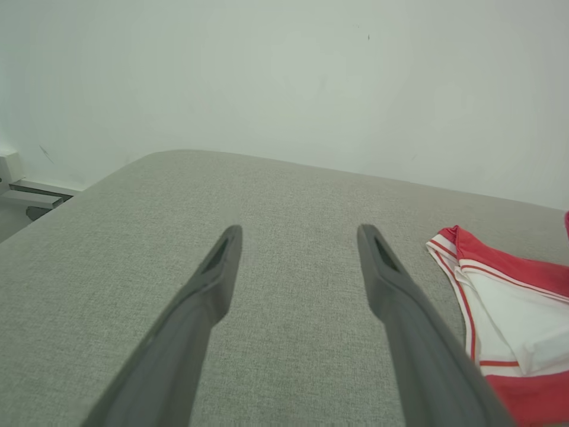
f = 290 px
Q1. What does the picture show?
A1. Two dark gripper fingers reach over a plain grey surface, with a red and white striped cloth at the right and a pale wall behind.

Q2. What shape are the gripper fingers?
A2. They are long and taper towards rounded tips.

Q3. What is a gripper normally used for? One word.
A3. Grasping

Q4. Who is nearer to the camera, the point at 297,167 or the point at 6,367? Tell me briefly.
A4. The point at 6,367, by the look of it.

